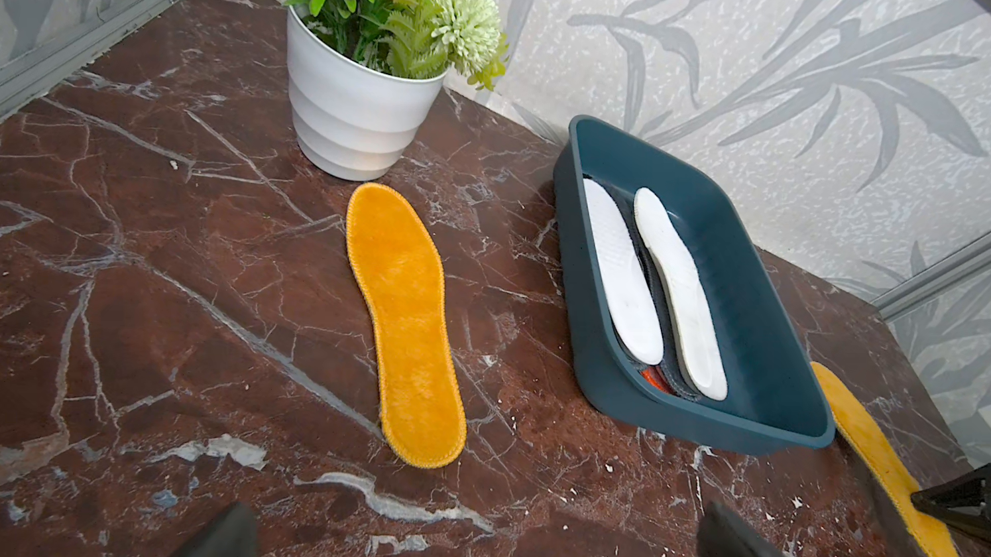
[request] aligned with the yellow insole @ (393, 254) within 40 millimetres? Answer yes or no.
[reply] No.
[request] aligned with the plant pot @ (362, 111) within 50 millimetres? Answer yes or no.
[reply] No.
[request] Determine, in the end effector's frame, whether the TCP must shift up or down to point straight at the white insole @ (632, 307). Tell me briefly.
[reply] Shift down.
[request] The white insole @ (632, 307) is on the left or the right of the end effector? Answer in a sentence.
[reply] With respect to the fingers, the white insole @ (632, 307) is located on the right.
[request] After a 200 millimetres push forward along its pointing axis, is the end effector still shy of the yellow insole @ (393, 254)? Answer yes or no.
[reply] Yes.
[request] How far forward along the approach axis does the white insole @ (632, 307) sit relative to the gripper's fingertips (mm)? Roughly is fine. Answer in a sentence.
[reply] Counting only the direction the gripper points, the white insole @ (632, 307) is ahead of the jaw tips by 277 millimetres.
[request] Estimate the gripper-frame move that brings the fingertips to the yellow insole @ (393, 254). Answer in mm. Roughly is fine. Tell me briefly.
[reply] Go 73 millimetres left, 65 millimetres down and 277 millimetres forward.
